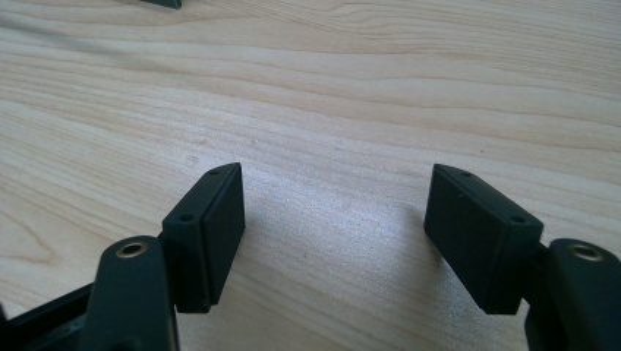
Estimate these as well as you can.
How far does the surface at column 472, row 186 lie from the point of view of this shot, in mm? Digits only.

77

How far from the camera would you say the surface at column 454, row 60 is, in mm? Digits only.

146

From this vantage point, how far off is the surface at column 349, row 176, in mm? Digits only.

117

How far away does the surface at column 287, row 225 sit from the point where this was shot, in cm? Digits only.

10.8

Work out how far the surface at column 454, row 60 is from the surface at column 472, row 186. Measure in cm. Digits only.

9.2

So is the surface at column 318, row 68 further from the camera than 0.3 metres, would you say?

No

